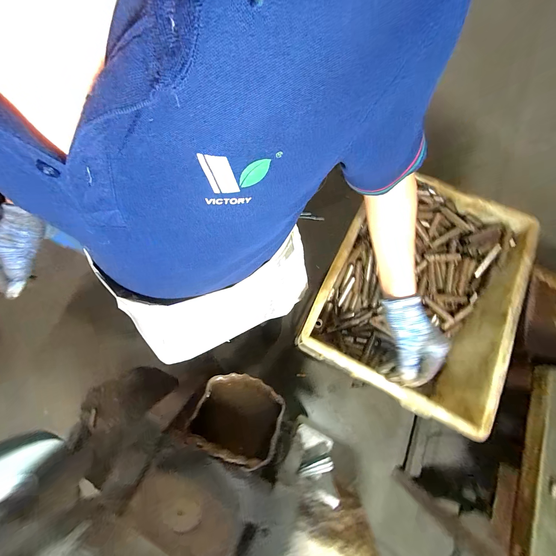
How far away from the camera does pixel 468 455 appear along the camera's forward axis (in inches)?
40.37

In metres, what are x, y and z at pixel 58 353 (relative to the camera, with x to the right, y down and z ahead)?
(-1.284, 0.440, 1.453)

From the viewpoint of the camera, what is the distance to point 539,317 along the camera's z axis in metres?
0.985

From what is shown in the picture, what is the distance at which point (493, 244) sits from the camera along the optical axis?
1.798 ft

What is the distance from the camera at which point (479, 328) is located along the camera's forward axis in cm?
53.0

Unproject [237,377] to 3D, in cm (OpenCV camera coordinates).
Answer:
(-10.4, 25.4, 63.1)

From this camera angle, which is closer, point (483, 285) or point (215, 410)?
point (483, 285)

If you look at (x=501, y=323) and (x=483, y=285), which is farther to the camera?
(x=483, y=285)

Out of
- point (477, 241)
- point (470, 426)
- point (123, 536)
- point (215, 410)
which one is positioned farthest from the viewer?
point (215, 410)

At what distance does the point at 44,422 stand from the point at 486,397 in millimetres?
1766

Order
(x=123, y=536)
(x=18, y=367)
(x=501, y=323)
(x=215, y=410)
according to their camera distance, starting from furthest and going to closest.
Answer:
(x=18, y=367) > (x=215, y=410) > (x=501, y=323) > (x=123, y=536)

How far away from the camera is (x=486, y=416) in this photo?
0.412 meters

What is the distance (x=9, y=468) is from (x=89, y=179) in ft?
1.260

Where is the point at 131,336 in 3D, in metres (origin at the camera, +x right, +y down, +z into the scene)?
(-0.707, 0.282, 1.197)

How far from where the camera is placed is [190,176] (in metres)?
0.164

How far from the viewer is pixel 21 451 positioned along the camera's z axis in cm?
30.9

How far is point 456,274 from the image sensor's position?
571 millimetres

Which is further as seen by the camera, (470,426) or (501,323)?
(501,323)

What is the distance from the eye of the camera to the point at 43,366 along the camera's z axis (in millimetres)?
1366

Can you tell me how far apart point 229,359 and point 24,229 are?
3.209 feet

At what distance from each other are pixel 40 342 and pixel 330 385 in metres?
1.658

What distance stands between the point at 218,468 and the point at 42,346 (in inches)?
62.31

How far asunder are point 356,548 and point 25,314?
6.485ft
